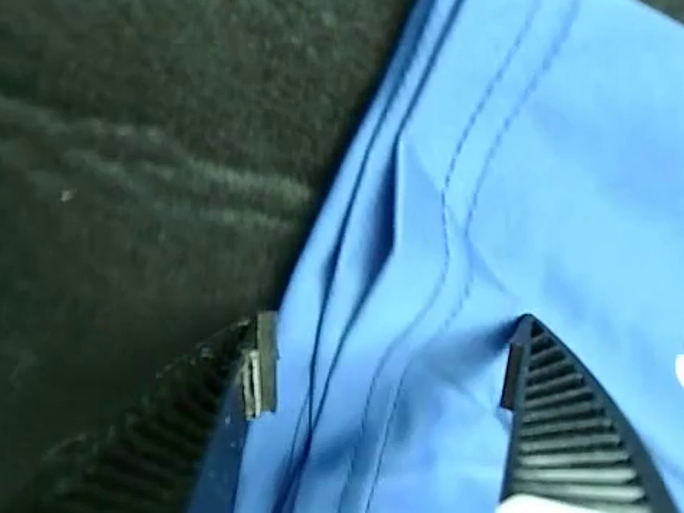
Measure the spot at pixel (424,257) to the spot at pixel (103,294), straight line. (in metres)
0.065 meters
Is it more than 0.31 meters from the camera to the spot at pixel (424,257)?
No
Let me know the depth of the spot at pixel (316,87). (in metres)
0.117 meters
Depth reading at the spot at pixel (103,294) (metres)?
0.132 meters
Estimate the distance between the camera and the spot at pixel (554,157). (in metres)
0.128 meters
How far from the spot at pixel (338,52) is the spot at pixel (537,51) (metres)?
0.036 meters
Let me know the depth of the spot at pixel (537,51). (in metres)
0.118 meters
